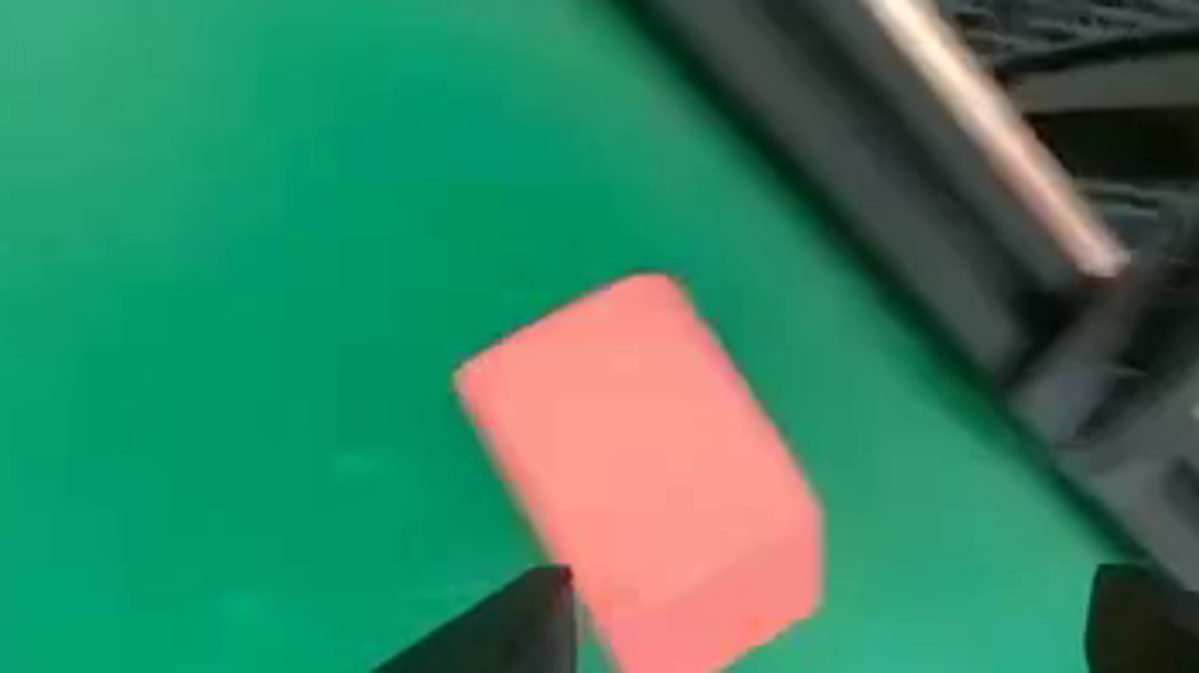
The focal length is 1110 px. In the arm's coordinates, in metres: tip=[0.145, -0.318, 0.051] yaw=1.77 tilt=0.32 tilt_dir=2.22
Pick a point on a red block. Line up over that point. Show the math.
Red block: pixel (643, 486)
Where the gripper would land: (753, 527)
Gap right in the picture ≈ -0.012 m
Gap up in the picture ≈ 0.005 m
Picture right, in the arm's axes = (cos(yaw), sin(yaw)) = (cos(1.77), sin(1.77)) = (-0.198, 0.980)
Picture up, in the arm's axes = (-sin(yaw), cos(yaw)) = (-0.980, -0.198)
Move = gap right · picture right + gap up · picture up = -0.012 · (-0.198, 0.980) + 0.005 · (-0.980, -0.198) = (-0.003, -0.013) m
New position = tip + move = (0.145, -0.318) + (-0.003, -0.013) = (0.142, -0.331) m
Distance to move = √((-0.003)² + (-0.013)²) = 0.013 m
Lined up before the move (within 0.02 m)? 0.013 < 0.02, so yes
